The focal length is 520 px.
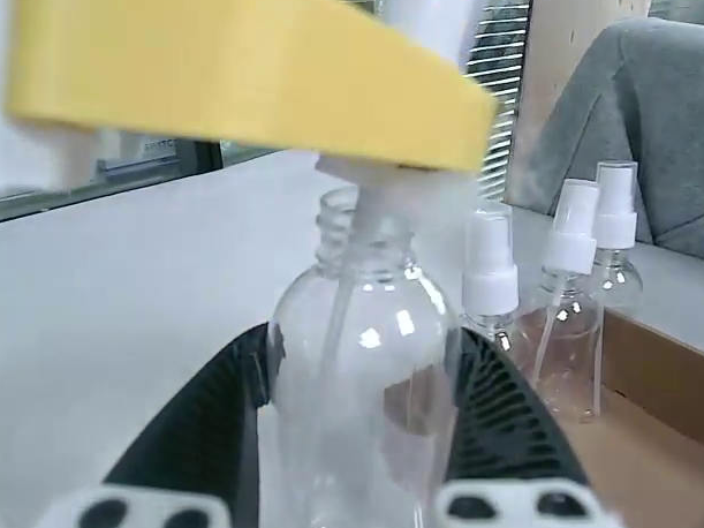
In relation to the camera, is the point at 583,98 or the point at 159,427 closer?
the point at 159,427

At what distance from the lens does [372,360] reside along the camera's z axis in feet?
0.373

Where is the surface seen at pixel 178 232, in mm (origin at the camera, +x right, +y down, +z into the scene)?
(-177, -32, 531)

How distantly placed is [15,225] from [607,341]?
0.541 m

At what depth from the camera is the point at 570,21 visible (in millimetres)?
966

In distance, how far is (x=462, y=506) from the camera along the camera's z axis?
7.3 cm

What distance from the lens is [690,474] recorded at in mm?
272

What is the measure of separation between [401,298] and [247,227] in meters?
0.454

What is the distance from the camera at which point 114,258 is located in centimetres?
47.6

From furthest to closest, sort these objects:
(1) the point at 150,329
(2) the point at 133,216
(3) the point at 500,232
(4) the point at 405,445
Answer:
(2) the point at 133,216
(1) the point at 150,329
(3) the point at 500,232
(4) the point at 405,445

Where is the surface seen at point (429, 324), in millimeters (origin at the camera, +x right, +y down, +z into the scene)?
(17, 14, 116)

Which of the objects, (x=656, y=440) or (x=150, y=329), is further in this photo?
(x=150, y=329)

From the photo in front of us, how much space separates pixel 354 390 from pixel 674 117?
406mm

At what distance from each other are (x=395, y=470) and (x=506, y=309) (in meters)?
0.121

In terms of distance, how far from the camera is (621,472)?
276 millimetres

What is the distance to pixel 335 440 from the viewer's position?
12.2 cm

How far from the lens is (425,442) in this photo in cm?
12.6

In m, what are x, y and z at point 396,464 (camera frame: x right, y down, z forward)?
(0.011, 0.049, 0.126)

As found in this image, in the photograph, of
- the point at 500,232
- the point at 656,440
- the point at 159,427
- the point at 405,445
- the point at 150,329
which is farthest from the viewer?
the point at 150,329

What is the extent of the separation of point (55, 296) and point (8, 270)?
0.069m

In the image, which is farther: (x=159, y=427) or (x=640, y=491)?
(x=640, y=491)

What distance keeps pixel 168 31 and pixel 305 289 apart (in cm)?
6.5

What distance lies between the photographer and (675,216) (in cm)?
44.5
